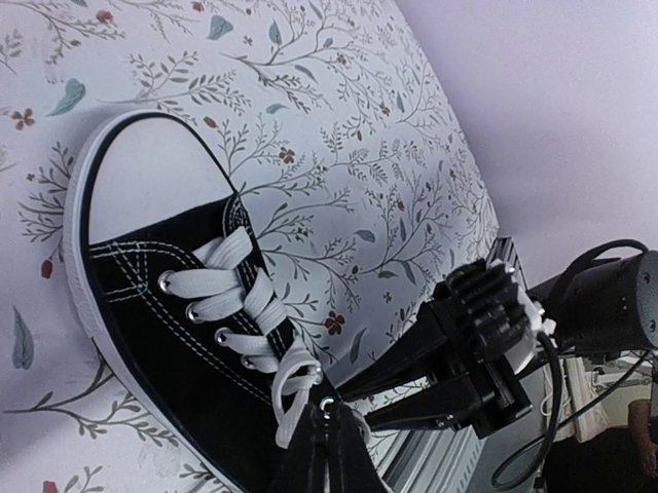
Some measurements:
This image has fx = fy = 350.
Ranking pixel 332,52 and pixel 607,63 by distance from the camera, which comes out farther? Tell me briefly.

As for pixel 332,52 and pixel 607,63, the farther away is pixel 607,63.

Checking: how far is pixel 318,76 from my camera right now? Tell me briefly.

The camera sees pixel 318,76 at a depth of 29.5 centimetres.

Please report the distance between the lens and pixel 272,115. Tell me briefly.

From the viewpoint of this photo, pixel 272,115 is 24.3 centimetres away.

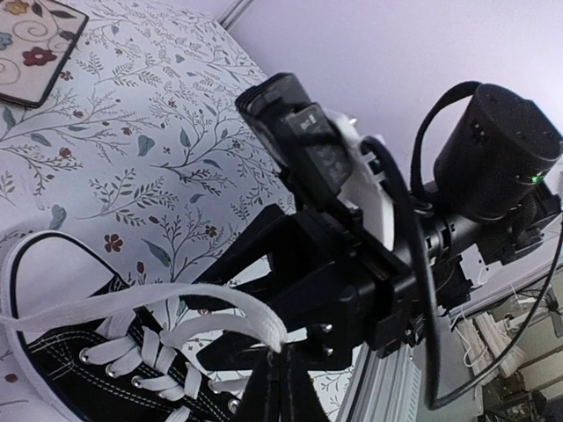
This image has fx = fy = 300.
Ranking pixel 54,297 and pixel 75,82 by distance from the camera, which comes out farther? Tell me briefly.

As for pixel 54,297 and pixel 75,82, the farther away is pixel 75,82.

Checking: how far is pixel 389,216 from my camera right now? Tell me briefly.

The camera sees pixel 389,216 at a depth of 13.1 centimetres.

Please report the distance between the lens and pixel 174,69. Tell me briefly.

From the viewpoint of this photo, pixel 174,69 is 40.3 centimetres away.

